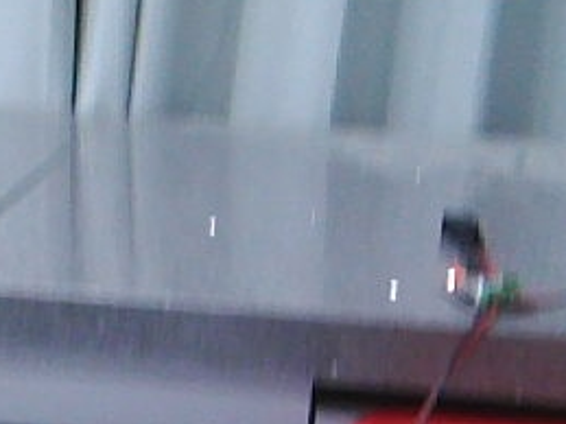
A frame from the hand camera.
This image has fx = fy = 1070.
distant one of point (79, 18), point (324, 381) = point (79, 18)
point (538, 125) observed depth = 1.252 m
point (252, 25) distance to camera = 1.203 m
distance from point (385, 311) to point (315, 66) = 0.647 m
